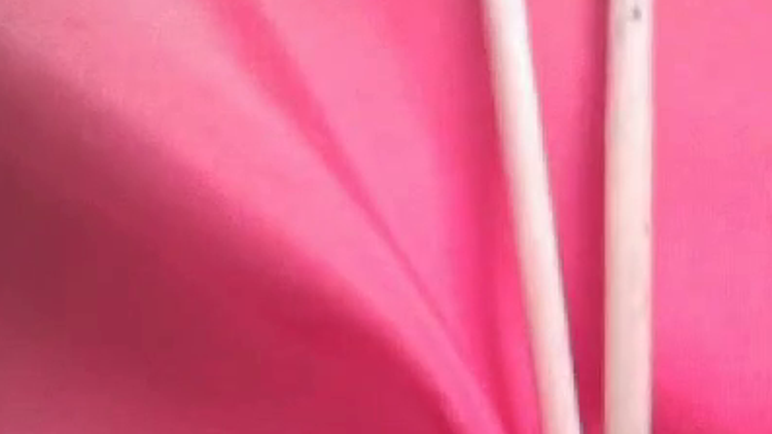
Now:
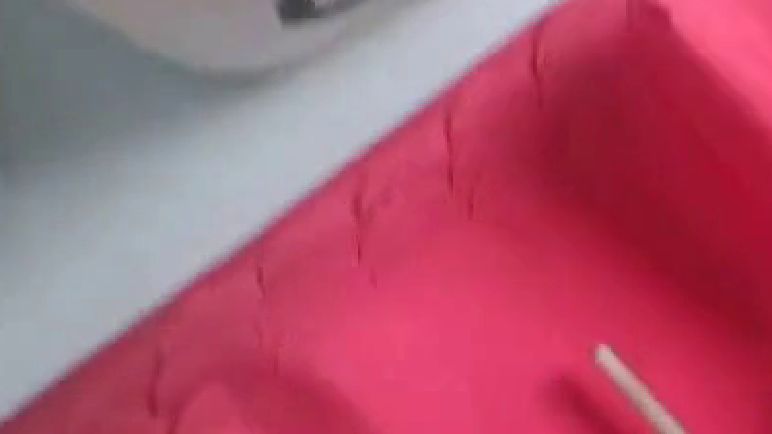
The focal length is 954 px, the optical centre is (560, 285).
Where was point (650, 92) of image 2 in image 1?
out of view
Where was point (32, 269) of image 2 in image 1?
out of view
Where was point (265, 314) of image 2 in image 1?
out of view
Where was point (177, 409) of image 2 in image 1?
out of view
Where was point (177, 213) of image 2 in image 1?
out of view
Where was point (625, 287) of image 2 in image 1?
out of view
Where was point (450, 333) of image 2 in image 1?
out of view
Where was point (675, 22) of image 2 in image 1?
out of view
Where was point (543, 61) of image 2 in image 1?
out of view
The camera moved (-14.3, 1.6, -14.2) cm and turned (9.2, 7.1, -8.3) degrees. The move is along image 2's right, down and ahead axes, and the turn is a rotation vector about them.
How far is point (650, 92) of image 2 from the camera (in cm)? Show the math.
Same point in image 1: out of view, so can't triangulate
Estimated depth ~ 28.0 cm
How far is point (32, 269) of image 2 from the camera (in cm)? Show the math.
Same point in image 1: out of view, so can't triangulate
Estimated depth ~ 27.9 cm
